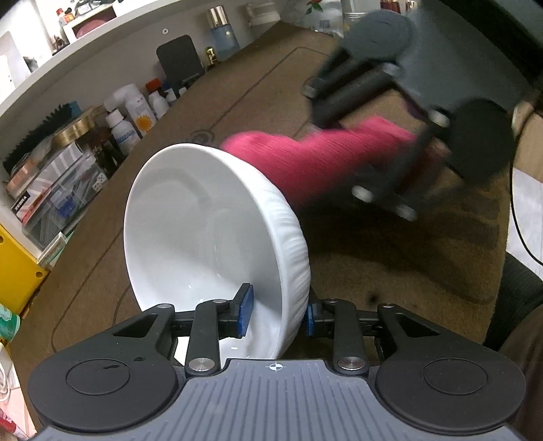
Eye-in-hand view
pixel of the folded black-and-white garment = No folded black-and-white garment visible.
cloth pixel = (315, 163)
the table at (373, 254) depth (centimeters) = 17.4
